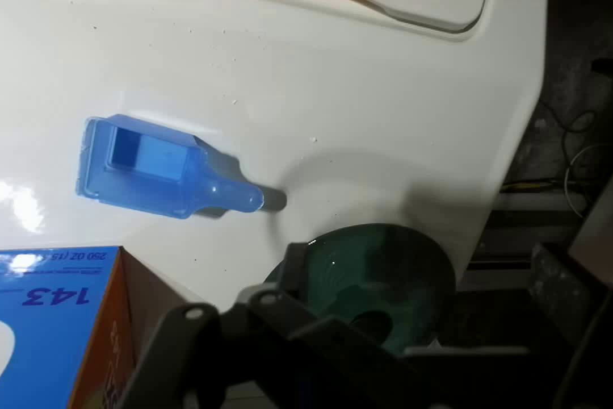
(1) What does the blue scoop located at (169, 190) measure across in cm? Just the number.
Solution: 6.7
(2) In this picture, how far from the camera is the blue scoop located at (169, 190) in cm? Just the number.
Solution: 33.2
